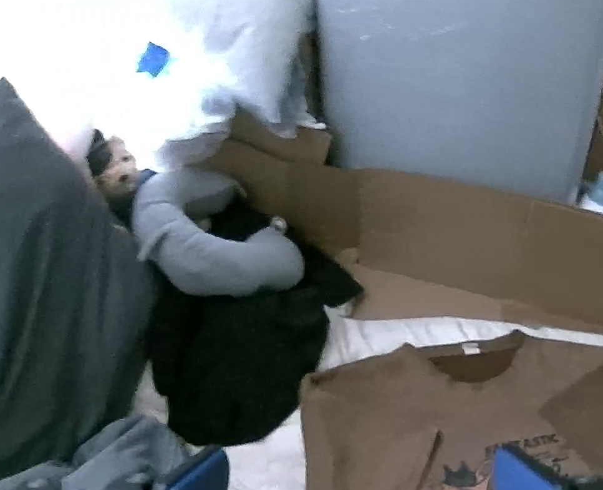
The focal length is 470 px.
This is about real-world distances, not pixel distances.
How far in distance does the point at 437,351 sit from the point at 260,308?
0.899 ft

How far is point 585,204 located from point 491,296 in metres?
0.240

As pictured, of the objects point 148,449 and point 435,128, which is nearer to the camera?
point 148,449

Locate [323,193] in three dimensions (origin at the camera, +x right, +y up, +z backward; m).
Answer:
(0.037, 0.089, -0.790)

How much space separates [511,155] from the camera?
2.301 feet

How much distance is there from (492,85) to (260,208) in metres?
0.459

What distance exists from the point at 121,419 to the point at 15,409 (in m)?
0.173

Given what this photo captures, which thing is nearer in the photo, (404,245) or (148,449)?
(148,449)

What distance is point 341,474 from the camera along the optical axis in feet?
1.691

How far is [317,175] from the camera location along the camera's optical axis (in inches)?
30.34

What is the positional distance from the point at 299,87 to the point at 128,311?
428 millimetres

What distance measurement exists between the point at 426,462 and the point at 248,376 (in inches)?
10.24

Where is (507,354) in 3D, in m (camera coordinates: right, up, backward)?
(0.320, -0.165, -0.654)

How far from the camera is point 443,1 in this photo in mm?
611

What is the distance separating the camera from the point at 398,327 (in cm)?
71.9

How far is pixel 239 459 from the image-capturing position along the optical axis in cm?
54.3

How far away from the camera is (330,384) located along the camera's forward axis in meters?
0.615

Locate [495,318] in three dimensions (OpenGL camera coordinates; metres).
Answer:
(0.327, -0.118, -0.726)

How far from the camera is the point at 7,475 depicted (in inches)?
16.48

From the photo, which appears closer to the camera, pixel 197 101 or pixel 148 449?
pixel 148 449

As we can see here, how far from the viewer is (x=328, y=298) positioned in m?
0.724
